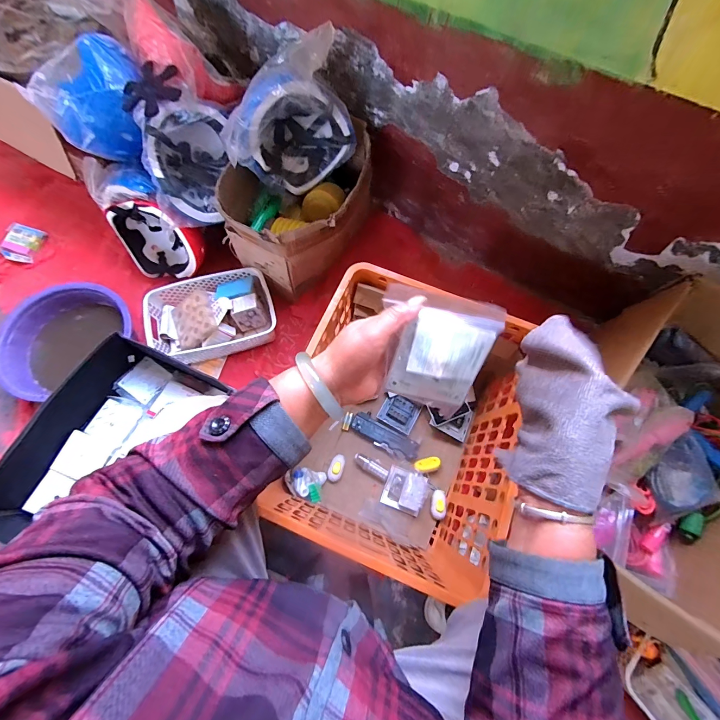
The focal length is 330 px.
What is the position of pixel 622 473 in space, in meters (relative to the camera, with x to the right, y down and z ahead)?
(0.488, 0.211, 0.623)

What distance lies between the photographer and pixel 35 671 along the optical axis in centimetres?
15.1

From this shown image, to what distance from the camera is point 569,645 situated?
0.249 meters

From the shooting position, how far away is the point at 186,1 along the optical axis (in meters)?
0.757

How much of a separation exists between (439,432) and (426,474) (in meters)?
0.105

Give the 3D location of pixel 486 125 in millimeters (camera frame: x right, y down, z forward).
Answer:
(246, -454, 648)

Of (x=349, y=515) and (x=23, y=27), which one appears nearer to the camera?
(x=349, y=515)

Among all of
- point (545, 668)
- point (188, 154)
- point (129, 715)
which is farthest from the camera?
point (188, 154)

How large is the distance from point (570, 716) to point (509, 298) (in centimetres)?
93.9

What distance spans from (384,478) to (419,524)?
0.125m

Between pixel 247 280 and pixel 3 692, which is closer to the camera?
pixel 3 692

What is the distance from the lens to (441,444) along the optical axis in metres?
0.799

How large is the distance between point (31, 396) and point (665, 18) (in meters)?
1.347

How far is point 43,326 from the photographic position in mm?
833

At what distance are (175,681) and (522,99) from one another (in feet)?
2.784

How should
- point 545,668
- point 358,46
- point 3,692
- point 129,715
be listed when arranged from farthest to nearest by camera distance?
point 358,46 > point 545,668 > point 129,715 > point 3,692

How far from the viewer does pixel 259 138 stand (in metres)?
0.662

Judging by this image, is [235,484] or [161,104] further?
[161,104]

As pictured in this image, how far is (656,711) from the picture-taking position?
24.24 inches

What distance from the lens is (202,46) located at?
2.707ft

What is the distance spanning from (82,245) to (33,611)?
1160mm

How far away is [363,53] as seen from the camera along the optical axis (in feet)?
2.160

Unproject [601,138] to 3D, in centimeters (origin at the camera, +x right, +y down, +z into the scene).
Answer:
(41.5, -38.1, 57.5)
